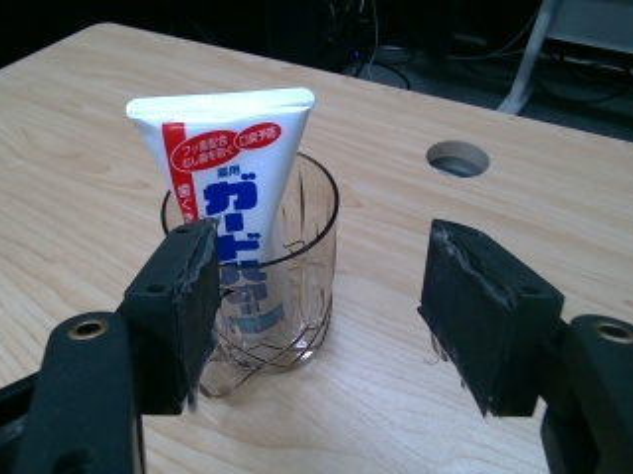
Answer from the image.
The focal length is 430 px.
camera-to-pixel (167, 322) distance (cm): 7.0
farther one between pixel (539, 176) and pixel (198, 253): pixel (539, 176)
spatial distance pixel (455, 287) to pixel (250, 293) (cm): 10.2
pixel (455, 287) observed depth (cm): 8.8
